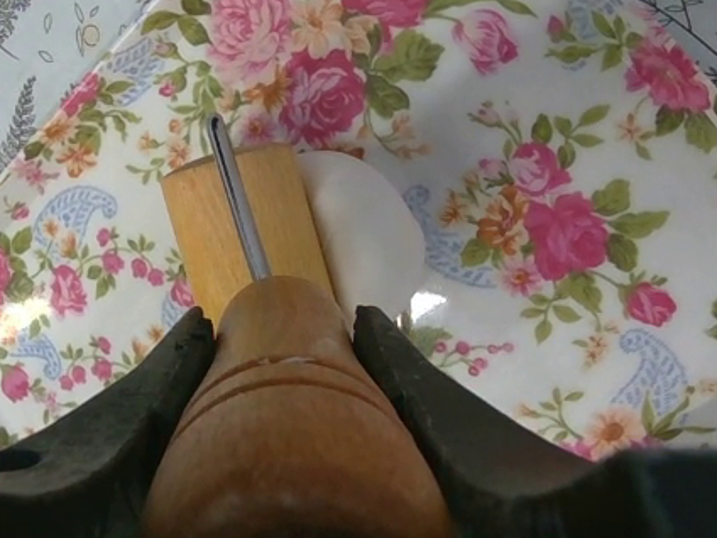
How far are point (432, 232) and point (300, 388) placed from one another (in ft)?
0.505

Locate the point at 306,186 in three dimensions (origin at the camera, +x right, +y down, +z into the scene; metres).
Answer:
(-0.016, -0.025, 0.218)

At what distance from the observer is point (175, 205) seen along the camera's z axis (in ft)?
0.664

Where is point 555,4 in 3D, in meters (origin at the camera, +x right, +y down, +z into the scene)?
(0.056, -0.077, 0.213)

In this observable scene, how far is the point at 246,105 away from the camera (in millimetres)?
240

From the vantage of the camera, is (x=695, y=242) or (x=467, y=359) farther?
(x=467, y=359)

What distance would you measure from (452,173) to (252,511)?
0.562ft

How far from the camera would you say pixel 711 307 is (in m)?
0.220

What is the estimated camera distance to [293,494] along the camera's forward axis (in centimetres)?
7.0

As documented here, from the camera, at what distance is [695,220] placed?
21.6 cm

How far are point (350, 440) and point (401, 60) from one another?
0.561 ft

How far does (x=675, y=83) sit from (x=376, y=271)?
0.100m

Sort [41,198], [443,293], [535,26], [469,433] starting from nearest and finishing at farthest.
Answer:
[469,433] < [535,26] < [443,293] < [41,198]

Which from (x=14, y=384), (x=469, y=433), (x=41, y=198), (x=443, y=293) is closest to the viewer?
(x=469, y=433)

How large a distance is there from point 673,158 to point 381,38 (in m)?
0.092

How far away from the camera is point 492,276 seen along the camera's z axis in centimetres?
23.2

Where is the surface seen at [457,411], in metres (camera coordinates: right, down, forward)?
(0.012, 0.018, 0.094)

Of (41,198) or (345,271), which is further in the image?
(41,198)

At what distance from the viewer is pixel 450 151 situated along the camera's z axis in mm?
227

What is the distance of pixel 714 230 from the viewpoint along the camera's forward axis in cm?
21.6

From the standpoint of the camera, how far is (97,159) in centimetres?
25.8

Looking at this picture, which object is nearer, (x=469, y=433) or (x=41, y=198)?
(x=469, y=433)

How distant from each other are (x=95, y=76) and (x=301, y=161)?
8.7cm
